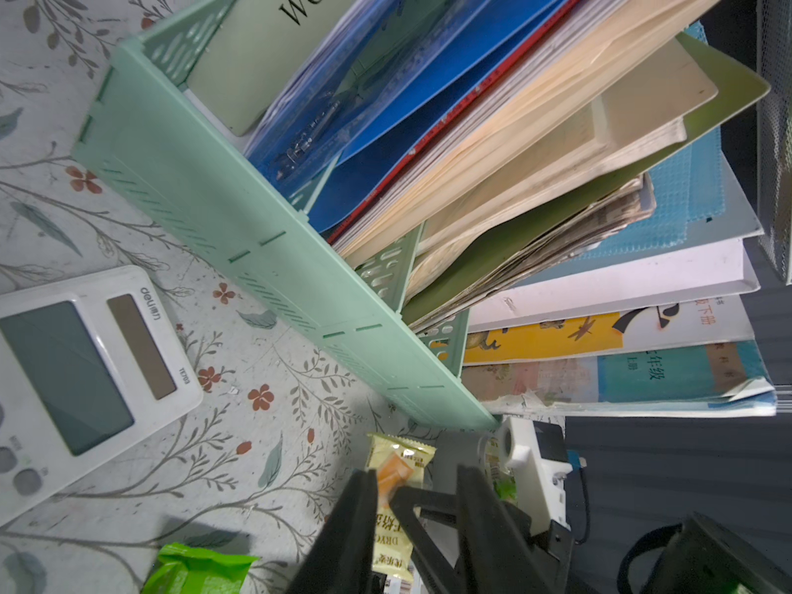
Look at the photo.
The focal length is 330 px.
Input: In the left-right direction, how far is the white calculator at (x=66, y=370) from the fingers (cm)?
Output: 14.9 to the left
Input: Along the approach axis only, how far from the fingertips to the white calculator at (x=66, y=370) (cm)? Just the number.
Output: 5.2
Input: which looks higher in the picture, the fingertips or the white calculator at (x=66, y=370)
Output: the white calculator at (x=66, y=370)
